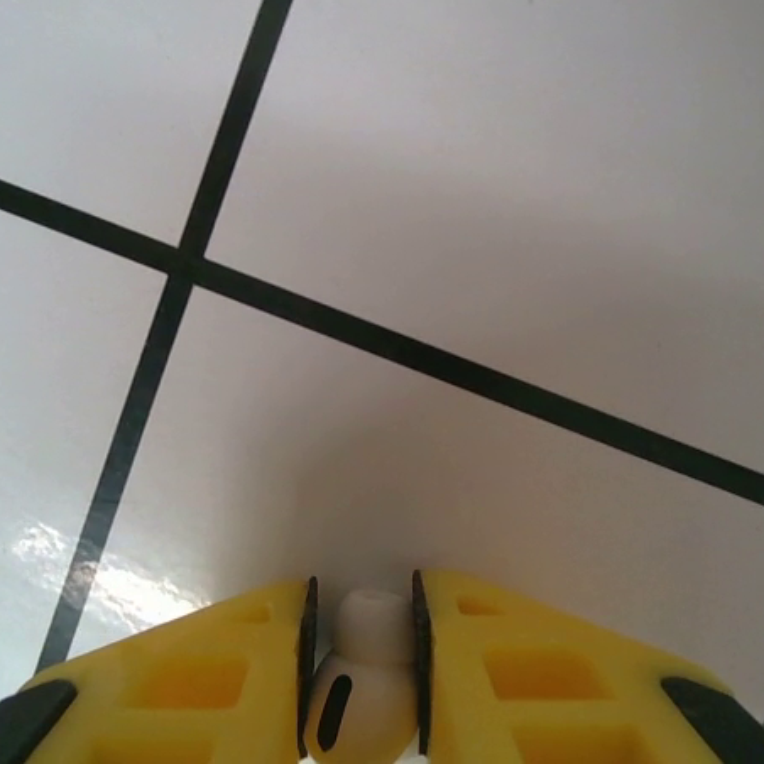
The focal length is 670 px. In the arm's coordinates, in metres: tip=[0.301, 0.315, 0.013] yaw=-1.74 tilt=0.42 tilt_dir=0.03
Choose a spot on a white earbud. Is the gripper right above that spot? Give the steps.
White earbud: pixel (365, 697)
Where the gripper would land: (364, 611)
Offset right in the image ≈ 0.001 m
Offset up in the image ≈ -0.008 m
Image right, in the arm's axes = (cos(yaw), sin(yaw)) = (cos(-1.74), sin(-1.74)) = (-0.168, -0.986)
Image up, in the arm's axes = (-sin(yaw), cos(yaw)) = (0.986, -0.168)
Move = offset right × image right + offset up × image up = 0.001 × (-0.168, -0.986) + (-0.008) × (0.986, -0.168) = (-0.008, 0.000) m
Target = tip + move = (0.301, 0.315) + (-0.008, 0.000) = (0.293, 0.315) m
Distance to move = √((-0.008)² + 0.000²) = 0.008 m
Lined up (within 0.02 m)? 0.008 < 0.02, so yes
